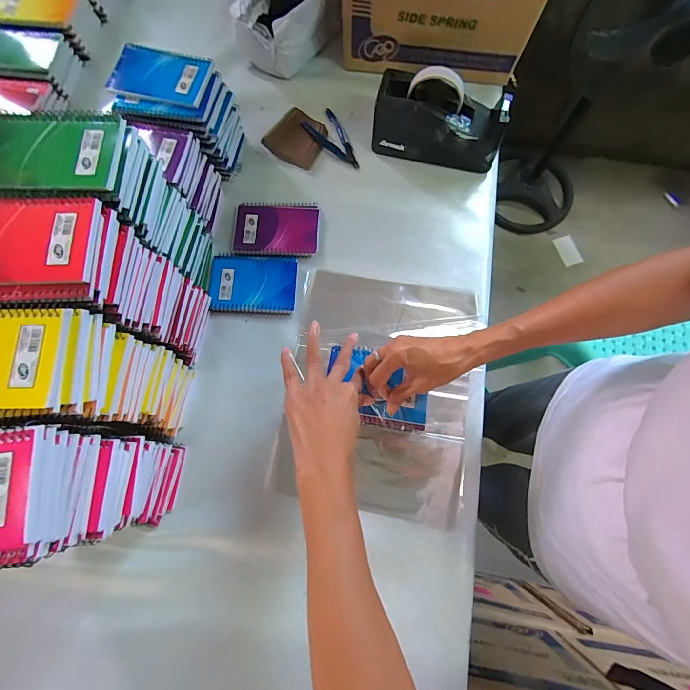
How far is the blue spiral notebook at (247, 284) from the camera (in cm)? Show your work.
Edges: (209, 284), (296, 287)
Real size ≈ 13.2 cm
Apparent size = √((296 − 209)² + (287 − 284)²) = 87 px
Focal length ≈ 350 px
Distance = focal length × real size / apparent size = 350 × 13.2 / 87 = 53.1 cm
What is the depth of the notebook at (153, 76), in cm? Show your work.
Edges: (114, 67), (206, 86)
Real size ≈ 13.2 cm
Apparent size = √((206 − 114)² + (86 − 67)²) = 94 px
Distance = focal length × real size / apparent size = 350 × 13.2 / 94 = 49.1 cm
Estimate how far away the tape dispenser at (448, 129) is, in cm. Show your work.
Edges: (374, 112), (506, 131)
Real size ≈ 20.9 cm
Apparent size = √((506 − 374)² + (131 − 112)²) = 133 px
Distance = focal length × real size / apparent size = 350 × 20.9 / 133 = 55.0 cm
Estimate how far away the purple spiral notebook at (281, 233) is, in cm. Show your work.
Edges: (234, 228), (318, 231)
Real size ≈ 13.4 cm
Apparent size = √((318 − 234)² + (231 − 228)²) = 84 px
Distance = focal length × real size / apparent size = 350 × 13.4 / 84 = 55.8 cm
